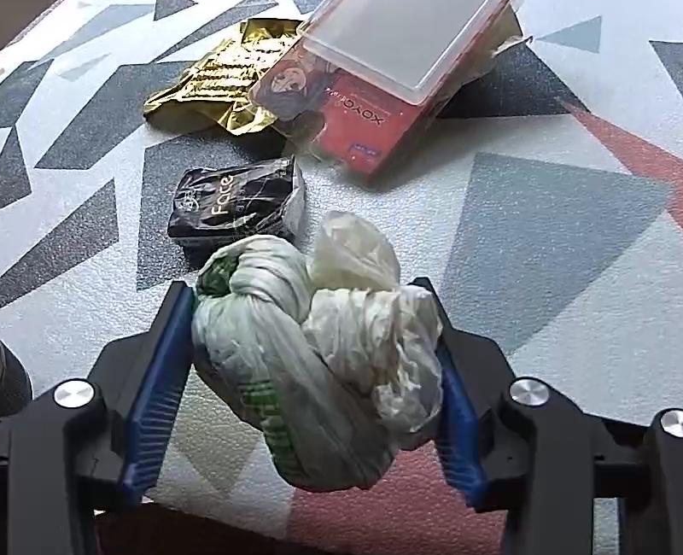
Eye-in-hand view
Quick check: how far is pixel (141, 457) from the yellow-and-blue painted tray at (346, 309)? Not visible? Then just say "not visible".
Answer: not visible
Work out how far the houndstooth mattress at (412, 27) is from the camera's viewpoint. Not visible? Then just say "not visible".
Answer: not visible
Determine whether pixel (664, 123) is located at a distance greater than 20 cm from the camera.
Answer: Yes
Point to a knotted plastic bag, then give the depth in centimetres. Not visible? Then just say "not visible".
Answer: (314, 351), 9.6 cm
